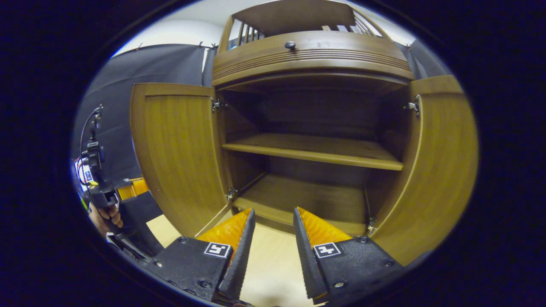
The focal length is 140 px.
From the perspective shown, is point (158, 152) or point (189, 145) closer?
point (158, 152)

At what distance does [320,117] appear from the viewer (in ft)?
1.767

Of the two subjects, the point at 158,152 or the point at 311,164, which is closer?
the point at 158,152

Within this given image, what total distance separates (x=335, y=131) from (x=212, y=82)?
1.694 feet

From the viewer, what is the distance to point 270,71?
0.265 metres

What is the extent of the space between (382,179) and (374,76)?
1.133 ft

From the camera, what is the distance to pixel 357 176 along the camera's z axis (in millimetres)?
574

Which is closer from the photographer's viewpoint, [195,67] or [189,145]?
[189,145]

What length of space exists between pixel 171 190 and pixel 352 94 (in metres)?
0.731

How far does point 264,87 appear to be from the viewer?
44.9 cm

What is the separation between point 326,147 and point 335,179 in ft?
1.109

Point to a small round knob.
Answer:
(289, 45)

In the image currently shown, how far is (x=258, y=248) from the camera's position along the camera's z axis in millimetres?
404

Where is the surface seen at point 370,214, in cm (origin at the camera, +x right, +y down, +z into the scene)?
(33.8, 22.9, 35.3)

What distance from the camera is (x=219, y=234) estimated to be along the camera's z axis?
0.087 m

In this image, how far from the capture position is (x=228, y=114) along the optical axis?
1.484 ft

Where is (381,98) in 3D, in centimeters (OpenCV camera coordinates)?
(41.2, -25.3, 35.5)

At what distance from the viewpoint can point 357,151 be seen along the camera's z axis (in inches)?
13.19
